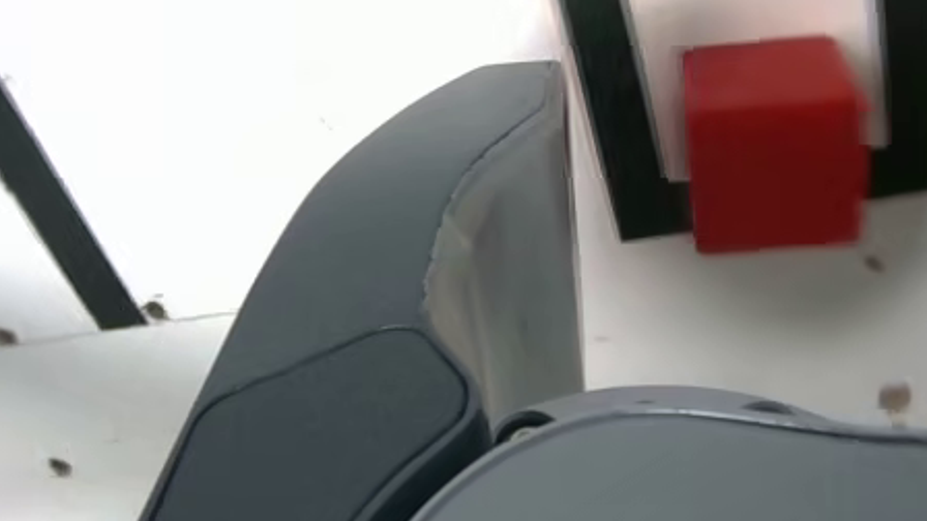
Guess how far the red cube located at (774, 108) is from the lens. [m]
0.183 metres
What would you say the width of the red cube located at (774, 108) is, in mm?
40 millimetres
